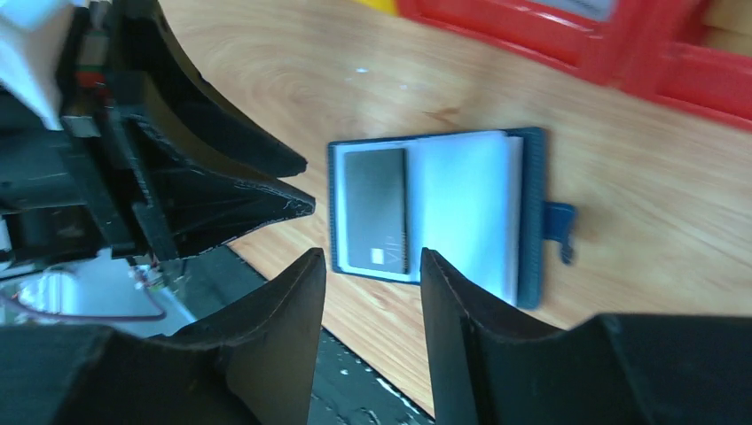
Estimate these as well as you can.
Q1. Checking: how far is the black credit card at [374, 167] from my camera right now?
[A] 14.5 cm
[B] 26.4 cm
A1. B

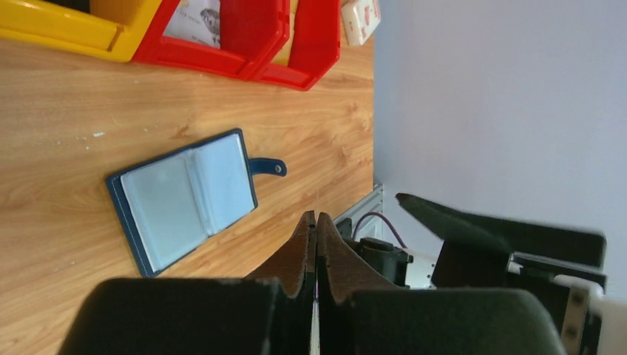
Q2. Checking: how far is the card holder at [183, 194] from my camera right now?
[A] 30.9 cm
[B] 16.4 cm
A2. A

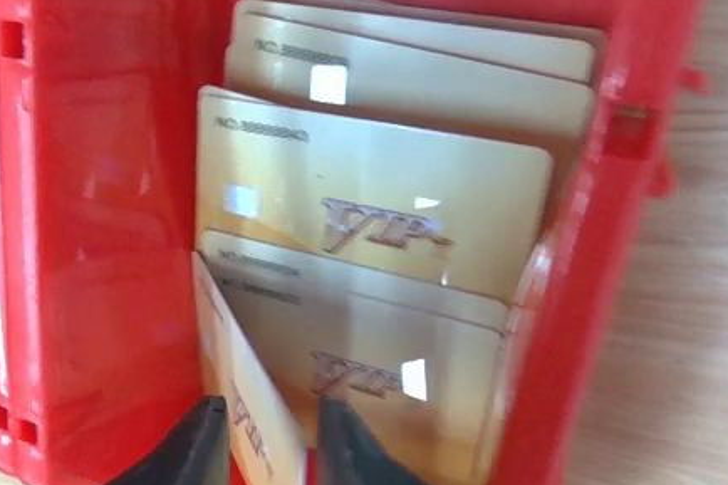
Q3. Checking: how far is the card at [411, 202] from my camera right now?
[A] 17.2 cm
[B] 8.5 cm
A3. A

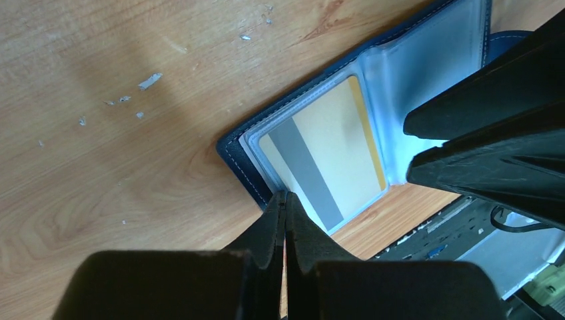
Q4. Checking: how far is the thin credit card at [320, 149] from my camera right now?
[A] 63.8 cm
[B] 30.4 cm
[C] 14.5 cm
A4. C

